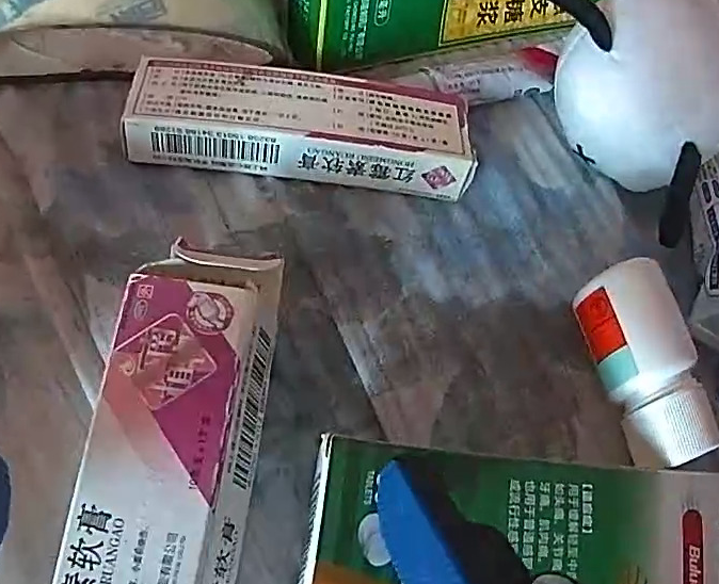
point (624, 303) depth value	15.7 centimetres.
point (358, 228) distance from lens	18.1 centimetres.
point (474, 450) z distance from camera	15.4 centimetres.
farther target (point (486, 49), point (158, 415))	Point (486, 49).
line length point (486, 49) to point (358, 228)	10.3 centimetres.
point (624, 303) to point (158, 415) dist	11.4 centimetres.
